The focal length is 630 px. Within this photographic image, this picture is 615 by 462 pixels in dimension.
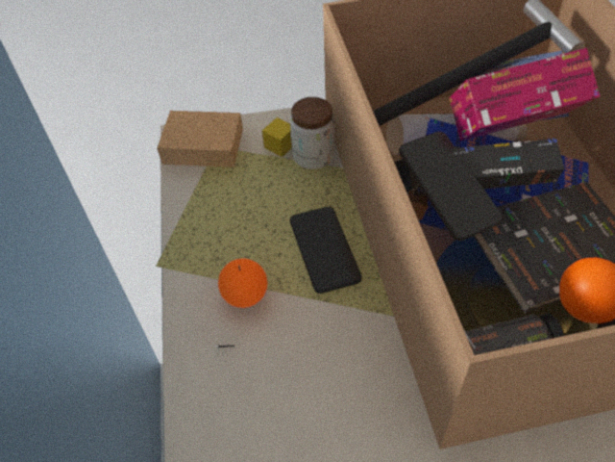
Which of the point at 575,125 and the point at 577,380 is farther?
the point at 575,125

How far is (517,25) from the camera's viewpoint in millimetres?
1030

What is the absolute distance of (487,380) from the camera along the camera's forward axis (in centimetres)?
60.3

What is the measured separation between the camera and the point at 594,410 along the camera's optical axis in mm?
743

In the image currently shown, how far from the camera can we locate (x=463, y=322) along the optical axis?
823 millimetres

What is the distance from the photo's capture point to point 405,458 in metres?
0.730

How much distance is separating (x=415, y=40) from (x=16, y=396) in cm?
78.6

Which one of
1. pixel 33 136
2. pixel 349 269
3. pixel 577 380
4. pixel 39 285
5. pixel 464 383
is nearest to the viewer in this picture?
pixel 464 383

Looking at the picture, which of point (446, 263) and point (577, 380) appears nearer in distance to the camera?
point (577, 380)

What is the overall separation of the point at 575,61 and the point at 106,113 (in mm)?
2063

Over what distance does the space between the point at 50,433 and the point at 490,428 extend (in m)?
0.623

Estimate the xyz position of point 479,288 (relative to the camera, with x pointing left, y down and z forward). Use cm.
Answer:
(-23.6, 7.9, 86.3)

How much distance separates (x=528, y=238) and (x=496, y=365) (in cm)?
28.7

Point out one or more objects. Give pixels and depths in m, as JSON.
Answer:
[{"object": "book", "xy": [548, 241], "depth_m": 0.819}, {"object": "phone", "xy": [325, 250], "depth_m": 0.912}, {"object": "box", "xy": [201, 139], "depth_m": 1.026}]

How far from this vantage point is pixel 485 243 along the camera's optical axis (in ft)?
2.640

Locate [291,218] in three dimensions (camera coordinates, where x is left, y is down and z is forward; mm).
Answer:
(24, -20, 953)

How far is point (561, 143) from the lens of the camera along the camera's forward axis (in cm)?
103.5

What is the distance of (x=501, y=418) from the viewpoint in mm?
695
